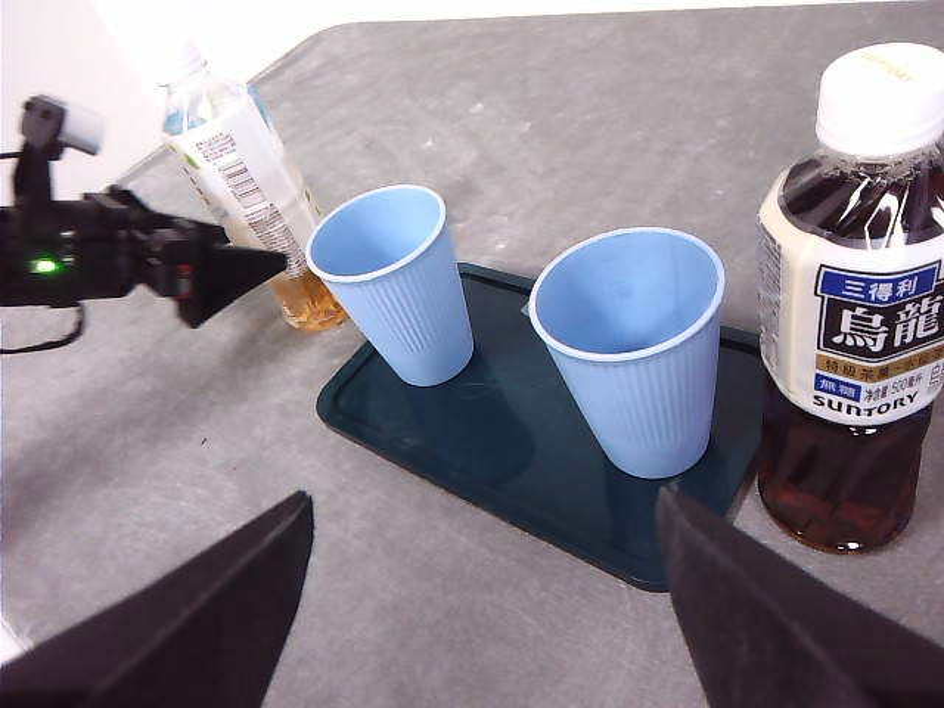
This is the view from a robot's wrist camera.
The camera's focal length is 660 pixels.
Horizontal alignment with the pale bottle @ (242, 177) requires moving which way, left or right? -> In the photo, the pale bottle @ (242, 177) is found to the left of the gripper.
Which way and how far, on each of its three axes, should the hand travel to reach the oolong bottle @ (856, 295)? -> In the end effector's own frame, reaching the oolong bottle @ (856, 295) takes a move of 10.3 centimetres right, 1.9 centimetres up and 7.5 centimetres forward.
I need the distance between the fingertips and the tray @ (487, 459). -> Distance from the fingertips to the tray: 24.3 centimetres.
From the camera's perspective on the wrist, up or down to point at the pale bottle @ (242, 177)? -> In image space, the end effector points at the pale bottle @ (242, 177) after moving up.
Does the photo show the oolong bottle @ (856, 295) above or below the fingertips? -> The oolong bottle @ (856, 295) appears above the fingertips in the photo.
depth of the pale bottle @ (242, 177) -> In this image, the depth of the pale bottle @ (242, 177) is roughly 38.5 centimetres.
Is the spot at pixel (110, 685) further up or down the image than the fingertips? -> The spot at pixel (110, 685) is further down in the image.
